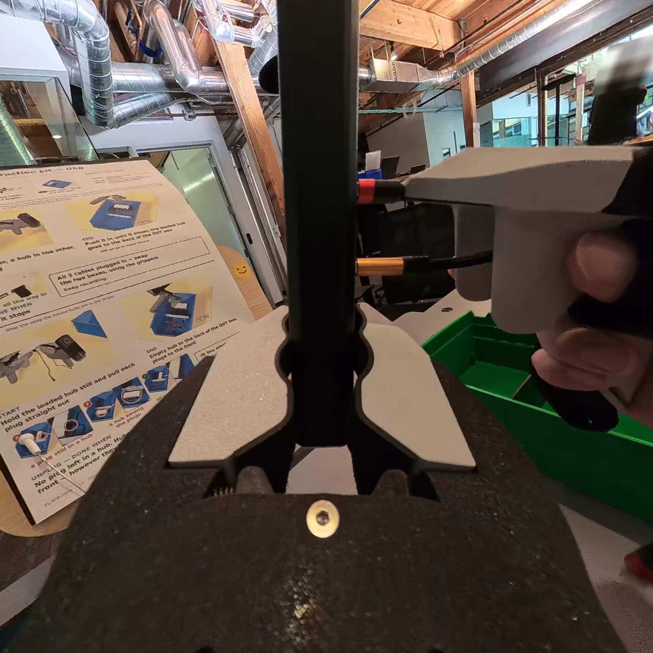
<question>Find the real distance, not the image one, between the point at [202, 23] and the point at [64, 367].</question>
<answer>Somewhere around 355.3 cm.</answer>
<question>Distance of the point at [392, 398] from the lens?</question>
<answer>About 7.9 cm.</answer>
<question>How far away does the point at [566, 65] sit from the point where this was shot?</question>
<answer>I'd say 441.3 cm.</answer>
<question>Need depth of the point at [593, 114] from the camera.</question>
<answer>189.7 cm.</answer>
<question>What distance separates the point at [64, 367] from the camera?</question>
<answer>It's about 29.0 cm away.</answer>
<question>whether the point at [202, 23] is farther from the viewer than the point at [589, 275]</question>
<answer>yes</answer>
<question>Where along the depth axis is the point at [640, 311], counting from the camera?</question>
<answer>Depth: 8.1 cm.</answer>
